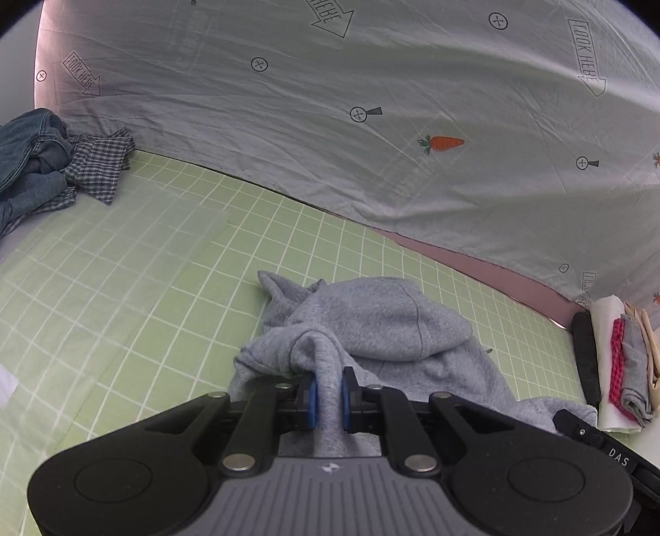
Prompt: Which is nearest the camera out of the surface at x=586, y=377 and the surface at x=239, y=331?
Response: The surface at x=239, y=331.

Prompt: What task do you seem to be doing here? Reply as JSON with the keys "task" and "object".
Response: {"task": "handling or folding clothing", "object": "grey garment"}

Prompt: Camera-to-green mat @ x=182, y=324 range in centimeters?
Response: 29.6 cm.

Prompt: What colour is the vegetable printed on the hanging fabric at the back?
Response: The printed carrot is orange.

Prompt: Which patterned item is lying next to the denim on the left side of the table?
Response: A checked cloth or shirt

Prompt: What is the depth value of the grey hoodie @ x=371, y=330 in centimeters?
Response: 28.6 cm.

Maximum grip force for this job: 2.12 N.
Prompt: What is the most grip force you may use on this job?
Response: 2.12 N

